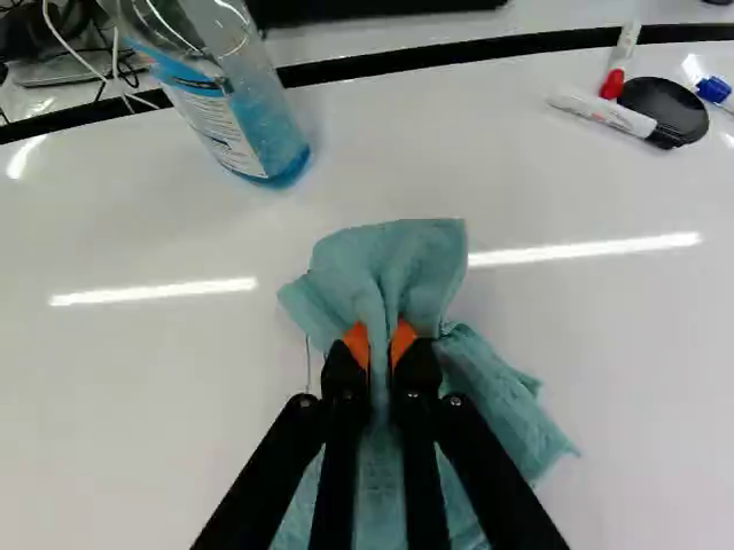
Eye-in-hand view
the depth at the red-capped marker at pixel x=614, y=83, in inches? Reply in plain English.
The depth of the red-capped marker at pixel x=614, y=83 is 10.1 inches.
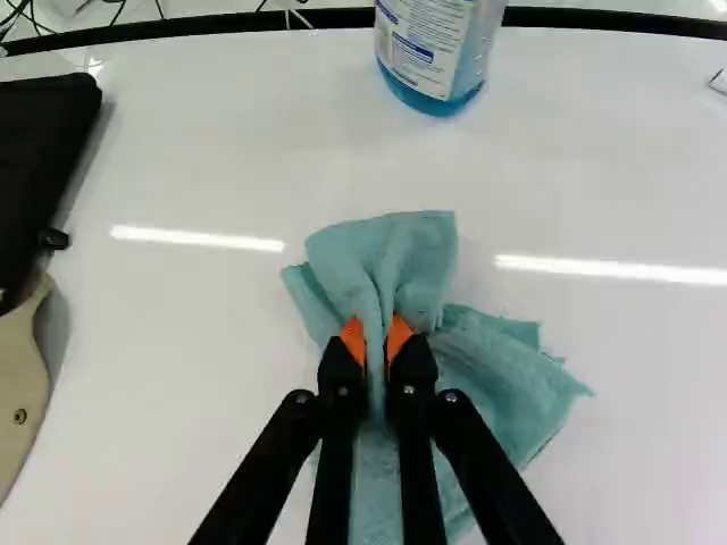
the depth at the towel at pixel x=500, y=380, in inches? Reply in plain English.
The depth of the towel at pixel x=500, y=380 is 7.2 inches.
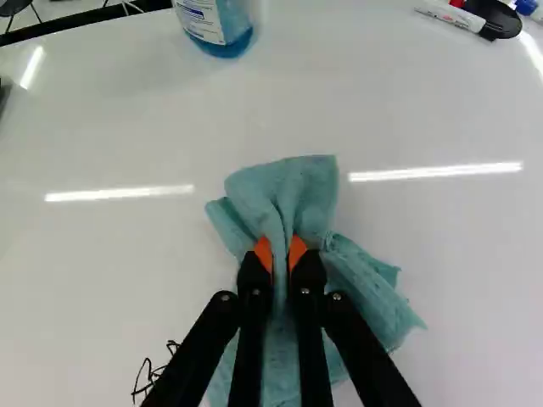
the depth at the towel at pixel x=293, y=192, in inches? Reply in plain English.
The depth of the towel at pixel x=293, y=192 is 6.4 inches.
